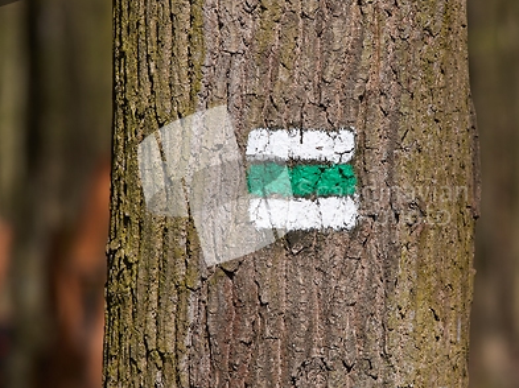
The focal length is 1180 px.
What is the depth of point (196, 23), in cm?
111.0
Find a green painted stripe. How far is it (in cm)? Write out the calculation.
Position in the image: (301, 180)
Edges: (248, 180), (355, 181)
Size in pixels = sqrt((355 - 248)^2 + (181 - 180)^2) = 107 px
Physical size: about 10.2 cm
Distance = focal length * physical size / size in pixels = 1180 * 10.2 / 107 = 112.5 cm
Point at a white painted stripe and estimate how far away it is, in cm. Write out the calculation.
Position in the image: (301, 145)
Edges: (248, 144), (353, 145)
Size in pixels = sqrt((353 - 248)^2 + (145 - 144)^2) = 105 px
Physical size: about 9.8 cm
Distance = focal length * physical size / size in pixels = 1180 * 9.8 / 105 = 110.1 cm
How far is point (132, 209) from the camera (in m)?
1.15
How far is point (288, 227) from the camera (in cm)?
111.8
